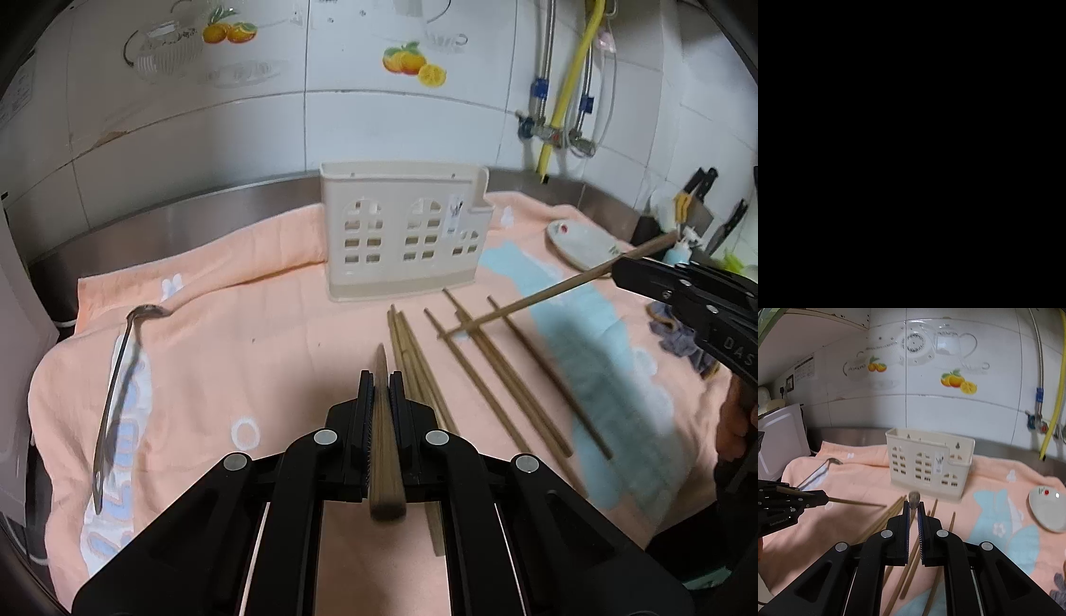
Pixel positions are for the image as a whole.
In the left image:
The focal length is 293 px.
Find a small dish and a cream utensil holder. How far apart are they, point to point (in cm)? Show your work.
Small dish: pixel (585, 240), depth ≈ 48.3 cm
Cream utensil holder: pixel (402, 233), depth ≈ 28.6 cm
Offset in the image plane ≈ 40.2 cm
Depth offset = 48.3 - 28.6 = 19.7 cm
Distance = √(offset in the image plane² + depth offset²) = √(40.2² + 19.7²) = 44.8 cm
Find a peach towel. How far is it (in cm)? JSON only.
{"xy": [265, 332], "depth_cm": 27.8}
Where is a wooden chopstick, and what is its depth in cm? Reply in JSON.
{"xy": [384, 455], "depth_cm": 7.8}
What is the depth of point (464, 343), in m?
0.288
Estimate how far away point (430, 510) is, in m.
0.163
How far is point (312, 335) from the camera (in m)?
0.281
